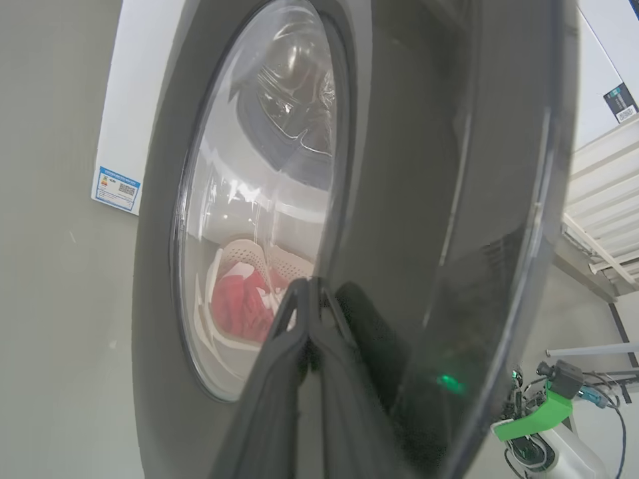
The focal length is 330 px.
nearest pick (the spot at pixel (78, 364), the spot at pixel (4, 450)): The spot at pixel (4, 450).
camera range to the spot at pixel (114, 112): 42.1 cm.
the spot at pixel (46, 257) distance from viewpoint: 59.2 cm.
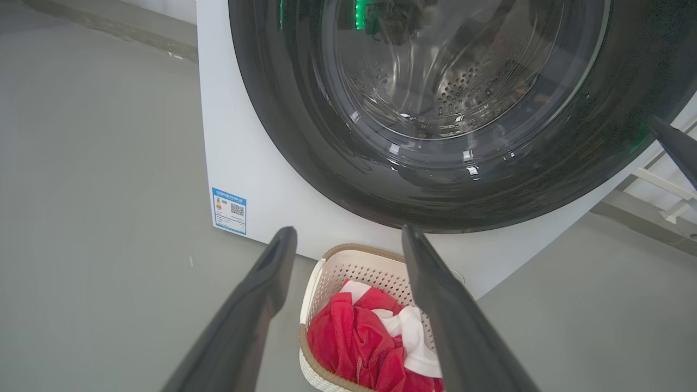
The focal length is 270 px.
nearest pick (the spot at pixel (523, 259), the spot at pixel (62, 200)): The spot at pixel (523, 259).
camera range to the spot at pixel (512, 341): 56.3 cm.
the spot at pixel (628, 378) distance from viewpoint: 56.8 cm.
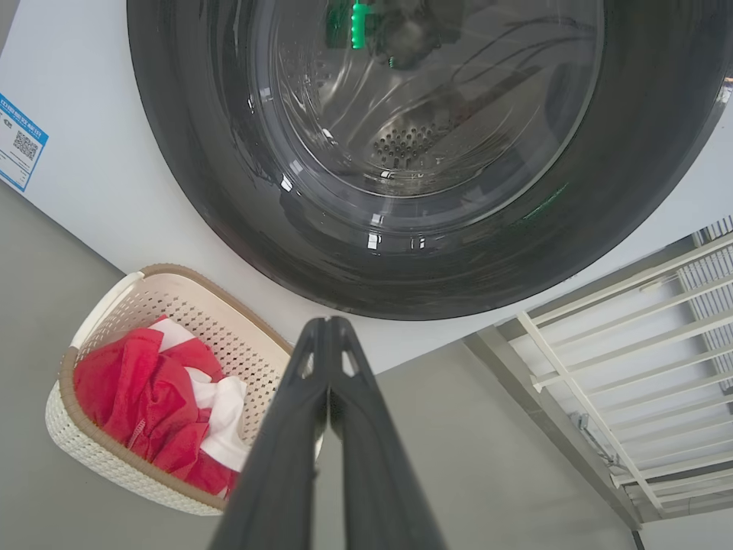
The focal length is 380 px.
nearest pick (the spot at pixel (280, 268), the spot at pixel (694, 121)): The spot at pixel (694, 121).
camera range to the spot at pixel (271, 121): 36.8 cm.
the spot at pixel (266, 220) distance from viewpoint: 37.9 cm.
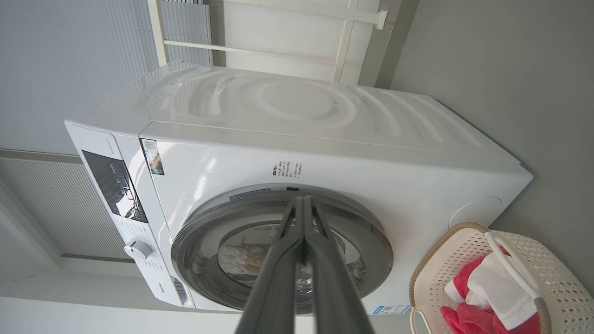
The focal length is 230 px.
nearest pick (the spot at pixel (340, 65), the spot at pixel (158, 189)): The spot at pixel (158, 189).
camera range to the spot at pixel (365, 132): 42.0 cm.
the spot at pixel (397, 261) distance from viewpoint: 52.2 cm.
